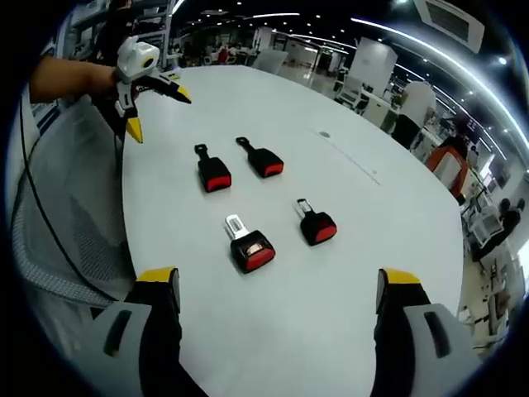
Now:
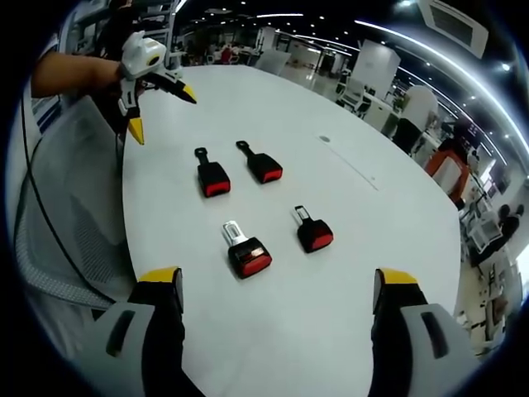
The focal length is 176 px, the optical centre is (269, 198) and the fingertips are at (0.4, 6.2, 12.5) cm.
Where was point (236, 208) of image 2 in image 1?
[238, 202]
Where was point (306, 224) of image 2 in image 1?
[308, 217]
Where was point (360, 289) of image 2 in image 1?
[365, 283]
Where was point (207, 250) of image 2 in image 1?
[209, 244]
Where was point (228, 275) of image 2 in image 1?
[231, 269]
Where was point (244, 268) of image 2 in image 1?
[247, 262]
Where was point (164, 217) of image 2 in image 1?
[165, 212]
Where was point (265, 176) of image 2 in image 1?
[266, 170]
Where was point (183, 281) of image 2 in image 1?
[180, 281]
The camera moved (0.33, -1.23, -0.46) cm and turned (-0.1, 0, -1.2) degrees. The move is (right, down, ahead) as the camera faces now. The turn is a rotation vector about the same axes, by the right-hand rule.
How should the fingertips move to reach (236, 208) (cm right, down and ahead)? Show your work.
Same point in image 1: (238, 202)
Lens distortion: small
Without the rotation = (238, 202) rotated by (0.1, 0, 1.2) degrees = (238, 201)
Disparity in y = 201 - 208 = -7 px, too small to triangulate
Depth by eye ≈ 32.2 cm
Right of the camera = (x - centre x) · depth / focal length = (236 - 269) · 32.2 / 176 = -6.0 cm
Down from the camera = (y - centre y) · depth / focal length = (208 - 198) · 32.2 / 176 = 1.8 cm
From the fingertips = (right, down, depth) - fingertips = (-6.0, 1.8, 32.2) - (0.4, 6.2, 12.5) = (-6.4, -4.4, 19.7) cm
Between the fingers? no
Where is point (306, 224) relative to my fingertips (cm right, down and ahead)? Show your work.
Same point in image 1: (308, 217)
Lens distortion: small
Without the rotation = (308, 217) rotated by (0.1, 0, 1.2) degrees = (308, 218)
Disparity in y = 218 - 224 = -6 px, too small to triangulate
Depth by eye ≈ 30.2 cm
Right of the camera ≈ 6.5 cm
Down from the camera ≈ 4.5 cm
From the fingertips = (right, down, depth) - fingertips = (6.5, 4.5, 30.2) - (0.4, 6.2, 12.5) = (6.1, -1.7, 17.7) cm
Between the fingers? no
